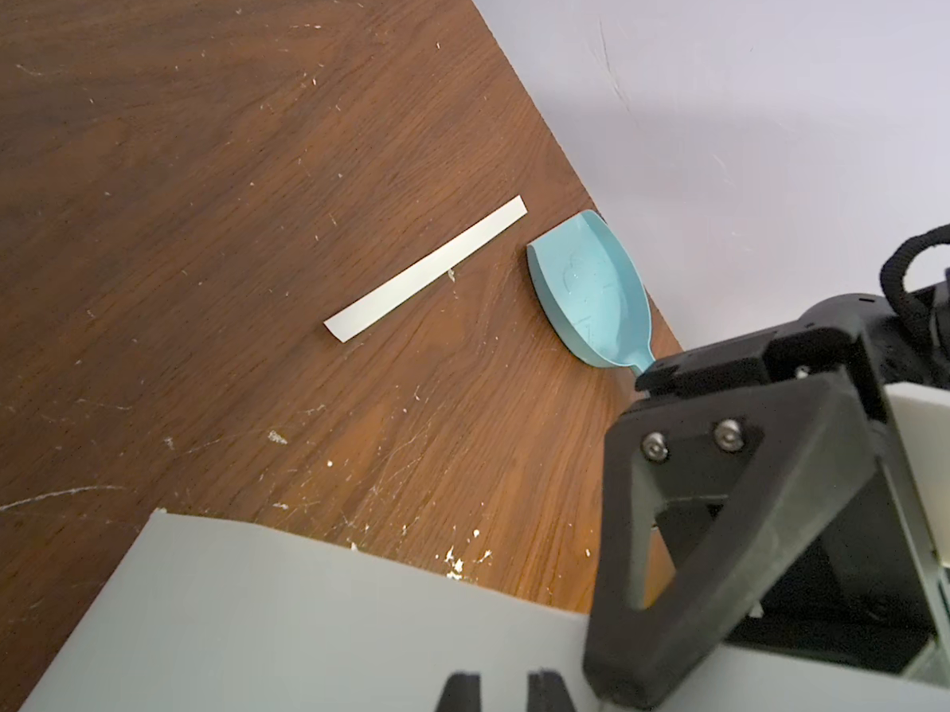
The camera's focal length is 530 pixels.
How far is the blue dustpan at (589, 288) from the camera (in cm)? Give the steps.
True span ≈ 13.5 cm
Edges: (558, 226), (628, 366)
Apparent span = √((628 - 558)² + (366 - 226)²) = 157 px
Distance from the camera = focal length · true span / apparent span = 530 · 13.5 / 157 = 45.6 cm
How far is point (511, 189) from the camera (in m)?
0.450
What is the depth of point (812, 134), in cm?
47.4
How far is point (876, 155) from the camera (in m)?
0.462
